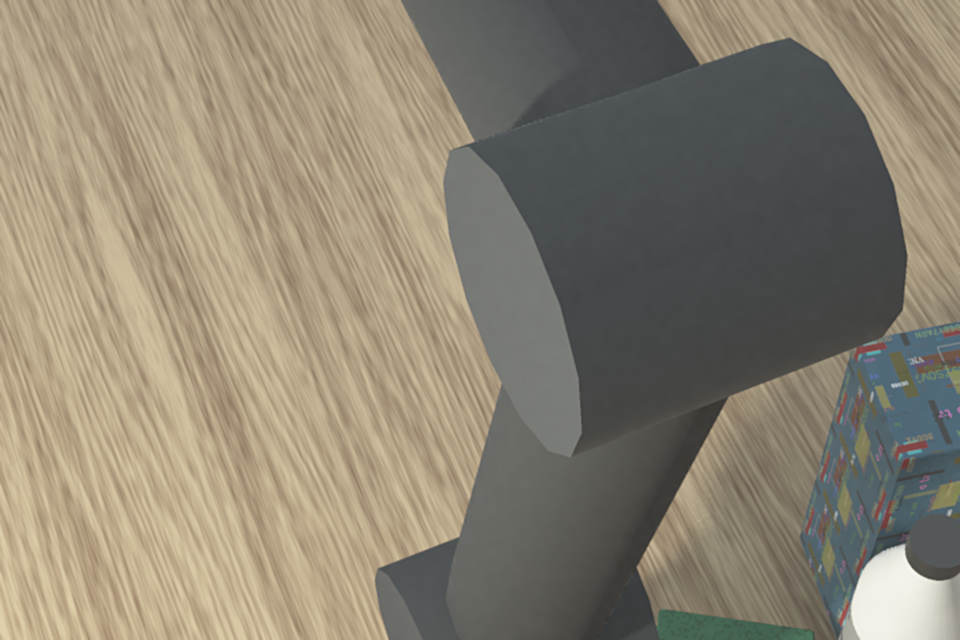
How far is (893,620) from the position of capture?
1058mm

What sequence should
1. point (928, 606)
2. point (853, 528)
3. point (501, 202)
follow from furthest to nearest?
point (853, 528), point (928, 606), point (501, 202)

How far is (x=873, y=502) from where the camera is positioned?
1102 millimetres

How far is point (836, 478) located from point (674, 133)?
598mm

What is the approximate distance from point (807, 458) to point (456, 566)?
434mm

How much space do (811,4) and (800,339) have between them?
93.2cm

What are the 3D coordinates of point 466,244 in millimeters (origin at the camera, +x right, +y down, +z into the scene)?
(-4, -23, 641)

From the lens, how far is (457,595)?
0.920m

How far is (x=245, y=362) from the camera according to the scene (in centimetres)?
132.0

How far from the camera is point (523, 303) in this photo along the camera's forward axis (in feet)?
1.983

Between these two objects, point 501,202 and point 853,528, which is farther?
point 853,528

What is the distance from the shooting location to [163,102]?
4.726ft

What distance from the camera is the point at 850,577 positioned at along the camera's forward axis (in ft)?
3.828

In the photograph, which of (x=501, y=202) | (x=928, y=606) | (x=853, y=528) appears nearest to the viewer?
(x=501, y=202)

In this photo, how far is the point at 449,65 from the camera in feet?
2.250

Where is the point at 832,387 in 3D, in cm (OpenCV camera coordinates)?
(21.8, 4.2, 131.5)

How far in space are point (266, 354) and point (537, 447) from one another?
62.8 centimetres

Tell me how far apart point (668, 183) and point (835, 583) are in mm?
658

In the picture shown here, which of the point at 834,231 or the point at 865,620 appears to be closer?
the point at 834,231

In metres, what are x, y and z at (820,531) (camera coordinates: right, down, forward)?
(0.193, 0.120, 1.208)

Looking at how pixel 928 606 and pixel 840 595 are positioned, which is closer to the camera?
pixel 928 606

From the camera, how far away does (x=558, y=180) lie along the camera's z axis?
22.99 inches

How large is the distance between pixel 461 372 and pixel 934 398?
34.8cm
